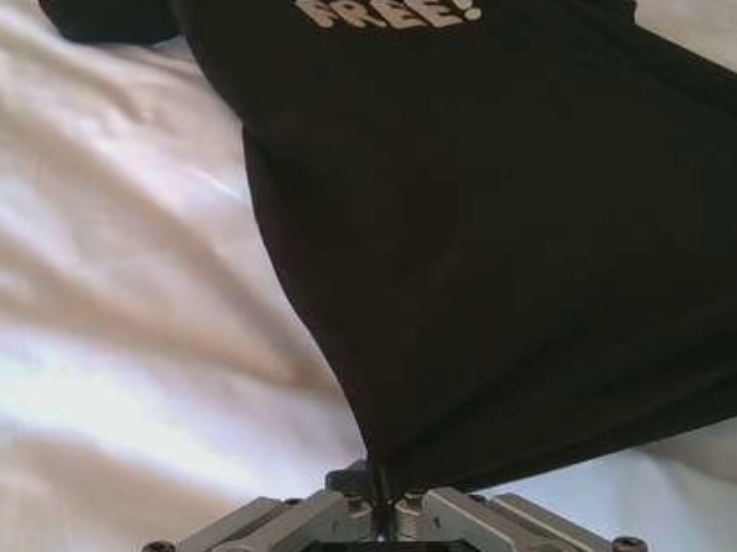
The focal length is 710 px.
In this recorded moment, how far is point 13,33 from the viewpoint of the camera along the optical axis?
0.510 metres

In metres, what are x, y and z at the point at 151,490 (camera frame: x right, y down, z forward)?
(-0.086, 0.085, 0.272)

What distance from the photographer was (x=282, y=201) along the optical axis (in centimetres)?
38.6

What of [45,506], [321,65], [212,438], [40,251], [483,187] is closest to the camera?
[45,506]

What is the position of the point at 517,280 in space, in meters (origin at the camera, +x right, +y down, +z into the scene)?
(0.071, 0.003, 0.345)

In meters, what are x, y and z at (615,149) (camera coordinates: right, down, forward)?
(0.154, -0.078, 0.452)

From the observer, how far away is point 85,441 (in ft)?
0.924

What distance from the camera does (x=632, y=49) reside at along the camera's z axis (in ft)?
1.804

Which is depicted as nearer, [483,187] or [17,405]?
[17,405]

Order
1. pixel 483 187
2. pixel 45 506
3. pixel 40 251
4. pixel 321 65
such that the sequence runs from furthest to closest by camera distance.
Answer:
pixel 321 65
pixel 483 187
pixel 40 251
pixel 45 506

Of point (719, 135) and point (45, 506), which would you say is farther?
point (719, 135)

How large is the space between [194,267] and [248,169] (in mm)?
73

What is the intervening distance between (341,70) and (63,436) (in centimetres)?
30.4

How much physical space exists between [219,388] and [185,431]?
0.025m

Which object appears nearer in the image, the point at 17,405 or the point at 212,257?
the point at 17,405

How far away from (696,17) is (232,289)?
0.641m

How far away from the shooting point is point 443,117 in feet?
1.489

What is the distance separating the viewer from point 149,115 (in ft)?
1.474

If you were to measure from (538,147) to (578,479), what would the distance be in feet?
0.694

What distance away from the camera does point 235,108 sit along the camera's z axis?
1.448 ft

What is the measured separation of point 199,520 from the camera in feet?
0.876

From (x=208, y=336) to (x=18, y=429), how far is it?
0.091 m

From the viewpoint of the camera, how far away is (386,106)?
453 millimetres
